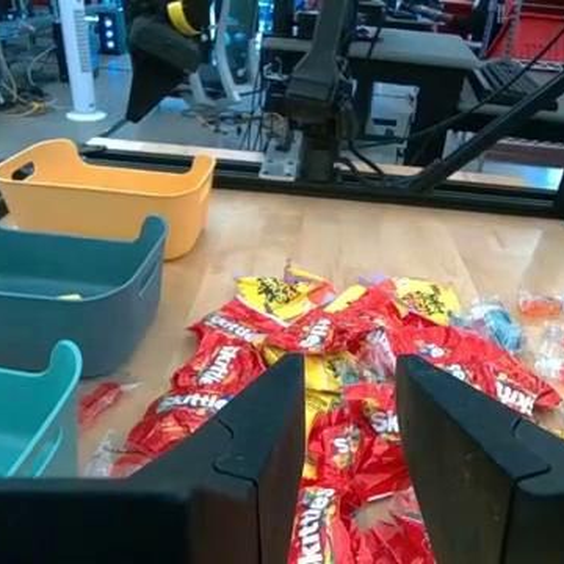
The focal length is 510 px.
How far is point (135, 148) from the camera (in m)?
0.789
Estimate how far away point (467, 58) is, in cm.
106.6
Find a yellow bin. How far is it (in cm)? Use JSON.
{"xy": [77, 198], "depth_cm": 47.7}
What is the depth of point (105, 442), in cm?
32.2
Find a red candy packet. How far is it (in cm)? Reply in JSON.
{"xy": [223, 367], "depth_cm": 36.8}
